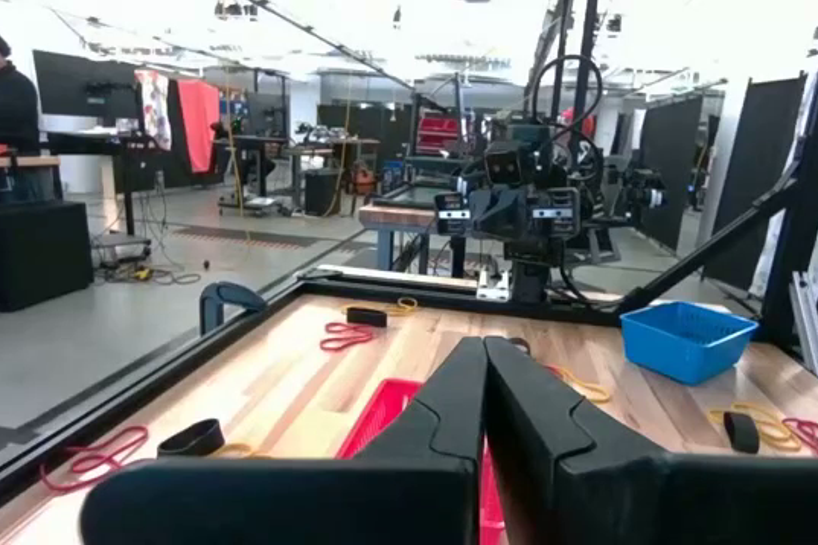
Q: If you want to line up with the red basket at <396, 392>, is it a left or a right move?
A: Left
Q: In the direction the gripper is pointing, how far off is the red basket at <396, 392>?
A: About 257 mm
